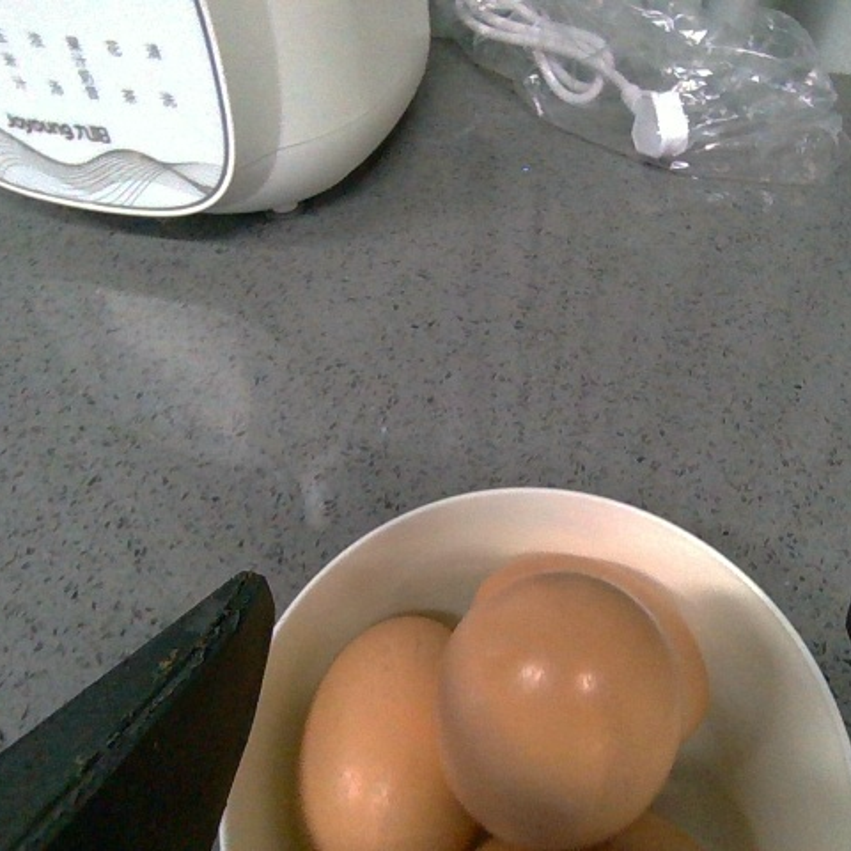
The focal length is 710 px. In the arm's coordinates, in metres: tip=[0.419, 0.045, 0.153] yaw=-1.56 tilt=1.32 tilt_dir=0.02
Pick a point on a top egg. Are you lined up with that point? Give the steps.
Top egg: at (541, 727)
Going straight down, the gripper lands at: (544, 618)
Offset right in the image ≈ 0.000 m
Offset up in the image ≈ -0.013 m
Image right, in the arm's axes = (cos(yaw), sin(yaw)) = (cos(-1.56), sin(-1.56)) = (0.011, -1.000)
Image up, in the arm's axes = (-sin(yaw), cos(yaw)) = (1.000, 0.011)
Move = offset right * image right + offset up * image up = 0.000 * (0.011, -1.000) + (-0.013) * (1.000, 0.011) = (-0.013, 0.000) m
New position = tip + move = (0.419, 0.045) + (-0.013, 0.000) = (0.406, 0.045) m
Length of the move = sqrt((-0.013)^2 + 0.000^2) = 0.013 m
Lined up (within 0.02 m)? 0.013 < 0.02, so yes
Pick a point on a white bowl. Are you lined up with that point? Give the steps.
White bowl: at (437, 541)
Going straight down, the gripper lands at: (544, 618)
Offset right in the image ≈ -0.022 m
Offset up in the image ≈ 0.044 m
Image right, in the arm's axes = (cos(yaw), sin(yaw)) = (cos(-1.56), sin(-1.56)) = (0.011, -1.000)
Image up, in the arm's axes = (-sin(yaw), cos(yaw)) = (1.000, 0.011)
Move = offset right * image right + offset up * image up = -0.022 * (0.011, -1.000) + 0.044 * (1.000, 0.011) = (0.044, 0.022) m
New position = tip + move = (0.419, 0.045) + (0.044, 0.022) = (0.463, 0.067) m
Length of the move = sqrt(0.044^2 + 0.022^2) = 0.049 m
Lined up (within 0.02 m)? 0.049 >= 0.02, so no
